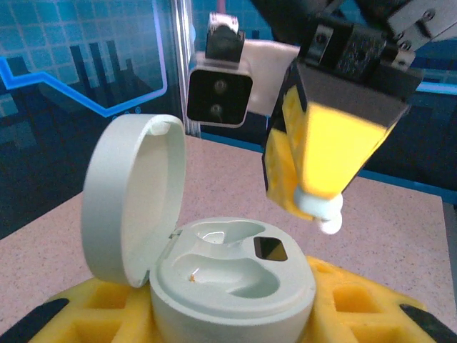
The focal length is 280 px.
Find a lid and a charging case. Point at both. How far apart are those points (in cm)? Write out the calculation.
Lid: at (140, 194), depth ≈ 7.3 cm
Charging case: at (230, 279), depth ≈ 6.7 cm
Difference in the image plane ≈ 3.1 cm
Depth difference = 7.3 - 6.7 = 0.6 cm
Straight-line distance = √(difference in the image plane² + depth difference²) = √(3.1² + 0.6²) = 3.2 cm
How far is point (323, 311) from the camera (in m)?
0.06
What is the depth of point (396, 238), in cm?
48.5
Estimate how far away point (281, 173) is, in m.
0.14
